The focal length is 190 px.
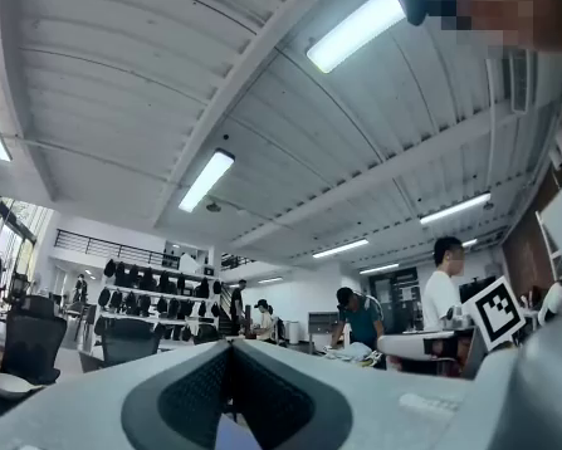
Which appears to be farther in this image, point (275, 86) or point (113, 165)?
point (113, 165)

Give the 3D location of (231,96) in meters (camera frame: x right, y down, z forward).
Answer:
(-0.329, -1.013, 1.324)

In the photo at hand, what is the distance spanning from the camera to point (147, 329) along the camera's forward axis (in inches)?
48.91

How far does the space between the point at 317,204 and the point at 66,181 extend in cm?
402.6

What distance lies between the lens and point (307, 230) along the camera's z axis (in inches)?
161.20

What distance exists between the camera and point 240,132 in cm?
186.3

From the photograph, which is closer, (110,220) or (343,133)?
(343,133)

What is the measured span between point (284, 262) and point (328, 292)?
152.5 cm

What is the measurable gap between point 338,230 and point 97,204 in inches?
191.45

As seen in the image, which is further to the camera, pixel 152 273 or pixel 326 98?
pixel 152 273

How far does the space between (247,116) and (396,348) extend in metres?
1.976

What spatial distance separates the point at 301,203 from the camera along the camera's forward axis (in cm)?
316.6

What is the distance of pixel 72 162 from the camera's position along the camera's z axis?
156.1 centimetres

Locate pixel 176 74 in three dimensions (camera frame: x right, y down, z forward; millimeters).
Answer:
(-755, -1263, 1200)

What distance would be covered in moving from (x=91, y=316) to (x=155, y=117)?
3.871 m

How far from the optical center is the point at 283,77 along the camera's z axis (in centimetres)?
142.9

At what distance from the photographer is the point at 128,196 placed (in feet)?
8.010

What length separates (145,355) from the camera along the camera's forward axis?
3.726 ft

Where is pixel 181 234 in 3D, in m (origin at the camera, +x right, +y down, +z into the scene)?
(-2.046, 0.166, 3.582)

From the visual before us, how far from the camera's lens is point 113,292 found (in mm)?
1916

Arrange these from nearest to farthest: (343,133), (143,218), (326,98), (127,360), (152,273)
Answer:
1. (127,360)
2. (326,98)
3. (343,133)
4. (152,273)
5. (143,218)

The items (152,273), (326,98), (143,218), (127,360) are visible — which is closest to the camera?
(127,360)

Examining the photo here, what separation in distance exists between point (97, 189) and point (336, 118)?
11.254ft
